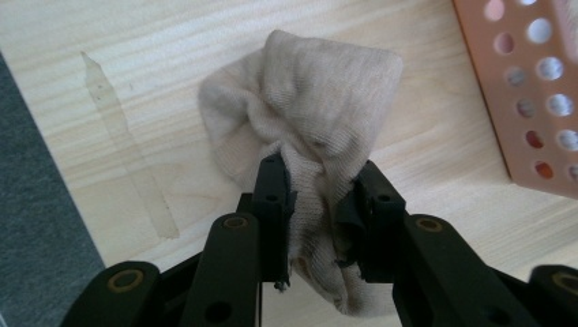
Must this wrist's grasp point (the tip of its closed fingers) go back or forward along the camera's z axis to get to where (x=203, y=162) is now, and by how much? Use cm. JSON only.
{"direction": "forward", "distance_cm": 2.8}

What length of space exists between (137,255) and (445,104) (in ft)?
0.568

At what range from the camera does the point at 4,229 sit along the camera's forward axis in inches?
28.79

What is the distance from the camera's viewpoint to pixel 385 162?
15.4cm

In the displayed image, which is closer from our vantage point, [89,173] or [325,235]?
[325,235]

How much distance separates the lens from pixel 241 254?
0.200 ft

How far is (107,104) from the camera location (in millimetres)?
134

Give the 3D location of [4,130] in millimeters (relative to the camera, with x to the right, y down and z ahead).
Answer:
(-687, -81, 711)

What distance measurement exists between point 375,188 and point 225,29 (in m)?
0.104

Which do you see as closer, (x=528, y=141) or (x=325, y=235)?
(x=325, y=235)

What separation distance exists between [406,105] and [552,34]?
60 millimetres

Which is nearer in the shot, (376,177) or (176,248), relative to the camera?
(376,177)

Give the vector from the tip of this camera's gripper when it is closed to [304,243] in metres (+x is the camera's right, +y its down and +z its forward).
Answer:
(-0.004, 0.019, -0.017)

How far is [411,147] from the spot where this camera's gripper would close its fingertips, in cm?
7.0

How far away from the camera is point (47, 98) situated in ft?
0.429

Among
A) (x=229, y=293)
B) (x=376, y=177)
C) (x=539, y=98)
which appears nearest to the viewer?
(x=229, y=293)

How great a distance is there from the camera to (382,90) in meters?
0.098

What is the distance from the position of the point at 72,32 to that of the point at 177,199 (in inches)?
3.45

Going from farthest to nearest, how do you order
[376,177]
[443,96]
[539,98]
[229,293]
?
[443,96], [539,98], [376,177], [229,293]

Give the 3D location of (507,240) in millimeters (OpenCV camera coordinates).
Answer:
(125, 44, 167)

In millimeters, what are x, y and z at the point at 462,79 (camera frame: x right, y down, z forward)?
(92, -44, 155)

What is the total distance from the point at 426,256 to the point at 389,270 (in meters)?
0.023

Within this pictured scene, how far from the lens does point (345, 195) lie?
0.094 meters

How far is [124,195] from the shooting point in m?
0.138

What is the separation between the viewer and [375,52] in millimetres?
101

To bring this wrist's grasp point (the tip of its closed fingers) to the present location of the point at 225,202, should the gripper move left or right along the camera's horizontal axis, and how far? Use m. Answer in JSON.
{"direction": "left", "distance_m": 0.041}

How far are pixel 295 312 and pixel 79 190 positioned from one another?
0.398 ft
